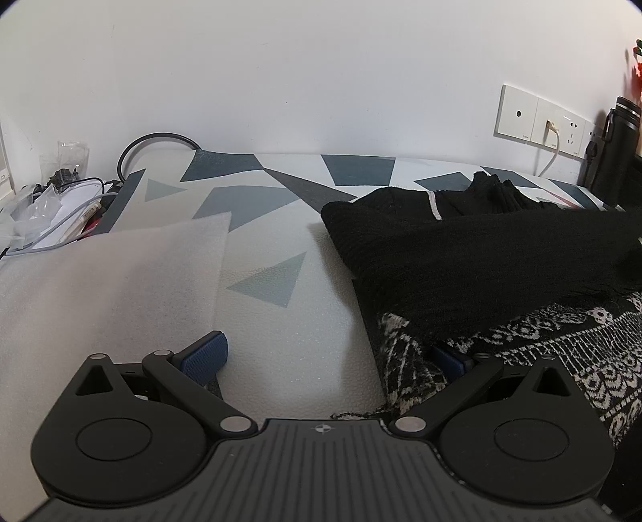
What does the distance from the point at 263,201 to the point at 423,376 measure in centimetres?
23.3

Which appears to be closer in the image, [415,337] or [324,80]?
[415,337]

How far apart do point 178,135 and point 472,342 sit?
431 millimetres

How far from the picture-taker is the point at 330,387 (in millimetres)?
138

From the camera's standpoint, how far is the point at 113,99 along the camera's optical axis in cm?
30.8

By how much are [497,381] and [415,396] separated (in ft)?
0.11

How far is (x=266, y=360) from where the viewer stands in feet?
0.49

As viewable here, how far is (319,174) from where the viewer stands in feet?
1.14

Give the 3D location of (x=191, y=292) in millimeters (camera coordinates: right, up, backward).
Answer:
(-87, -18, -187)

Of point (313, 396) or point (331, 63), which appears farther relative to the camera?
point (331, 63)

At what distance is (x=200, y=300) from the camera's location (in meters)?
0.18

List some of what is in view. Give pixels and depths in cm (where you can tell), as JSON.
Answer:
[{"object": "black bottle", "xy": [614, 149]}, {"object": "geometric-print mat", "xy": [281, 225], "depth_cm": 25.3}, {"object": "black-and-white patterned band", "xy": [582, 345]}, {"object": "black knit sweater", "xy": [482, 257]}, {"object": "white foam sheet", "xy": [108, 281], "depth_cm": 19.2}]

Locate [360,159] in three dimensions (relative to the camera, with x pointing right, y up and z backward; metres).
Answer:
(0.055, 0.151, -0.402)

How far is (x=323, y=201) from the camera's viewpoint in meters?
0.29

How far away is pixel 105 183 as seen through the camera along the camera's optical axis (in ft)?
1.15

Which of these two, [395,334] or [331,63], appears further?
[331,63]

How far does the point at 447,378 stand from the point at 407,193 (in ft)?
0.69

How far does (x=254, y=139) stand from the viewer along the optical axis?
0.39 metres
